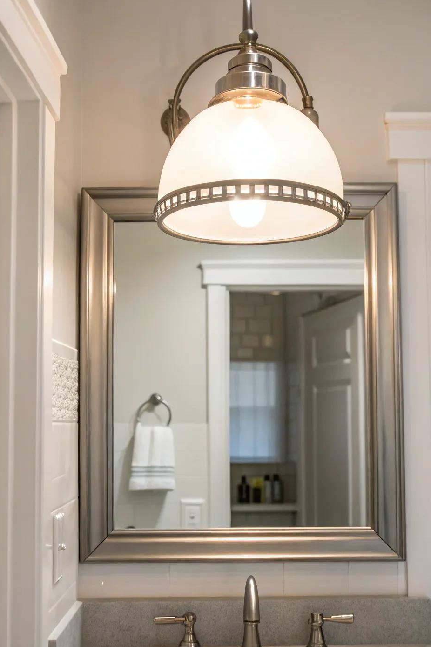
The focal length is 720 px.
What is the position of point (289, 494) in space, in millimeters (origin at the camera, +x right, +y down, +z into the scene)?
(172, 399, 1664)

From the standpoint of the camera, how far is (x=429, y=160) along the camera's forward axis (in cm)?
175

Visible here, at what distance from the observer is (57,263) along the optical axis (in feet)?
4.87

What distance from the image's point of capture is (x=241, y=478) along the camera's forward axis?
5.43 ft

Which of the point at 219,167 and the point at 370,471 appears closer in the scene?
the point at 219,167

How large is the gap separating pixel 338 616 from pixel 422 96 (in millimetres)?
1241

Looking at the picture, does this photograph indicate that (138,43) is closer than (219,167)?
No

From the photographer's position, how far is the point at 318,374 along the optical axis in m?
1.72

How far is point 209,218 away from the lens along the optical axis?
1.32 meters

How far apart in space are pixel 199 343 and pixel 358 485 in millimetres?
503

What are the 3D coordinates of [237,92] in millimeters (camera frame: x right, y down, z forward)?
(35, -365, 1137)

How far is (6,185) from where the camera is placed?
1279mm

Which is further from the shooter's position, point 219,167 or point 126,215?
point 126,215

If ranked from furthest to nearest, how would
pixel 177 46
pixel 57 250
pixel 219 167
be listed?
1. pixel 177 46
2. pixel 57 250
3. pixel 219 167

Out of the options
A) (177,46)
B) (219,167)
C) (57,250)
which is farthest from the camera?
(177,46)

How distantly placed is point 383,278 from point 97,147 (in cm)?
77

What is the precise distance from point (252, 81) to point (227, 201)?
9.2 inches

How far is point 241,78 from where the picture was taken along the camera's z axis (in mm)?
1127

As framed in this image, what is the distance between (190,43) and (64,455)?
41.0 inches

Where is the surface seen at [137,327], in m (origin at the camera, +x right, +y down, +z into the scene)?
(-0.19, 0.01, 1.70)

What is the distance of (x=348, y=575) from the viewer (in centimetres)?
165

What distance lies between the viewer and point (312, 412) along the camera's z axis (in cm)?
170

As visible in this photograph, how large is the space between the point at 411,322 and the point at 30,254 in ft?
3.00
